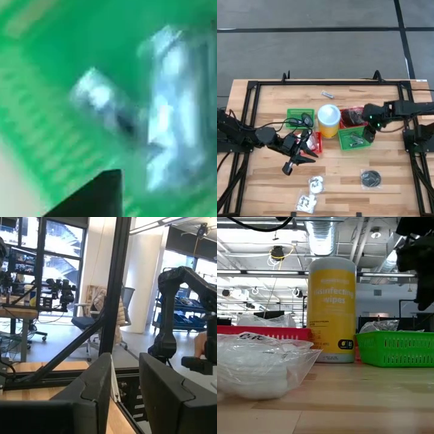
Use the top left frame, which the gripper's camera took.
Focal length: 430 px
further back: the green basket at pixel column 28, row 31 or the surface at column 179, row 155 - The green basket at pixel column 28, row 31
measured depth of the surface at column 123, row 125 - 22 centimetres
camera depth of the surface at column 177, row 7 - 22 centimetres
the surface at column 14, row 133 depth estimate - 19 centimetres
range to the surface at column 151, row 164 - 21 centimetres
measured depth of the surface at column 123, row 104 - 22 centimetres
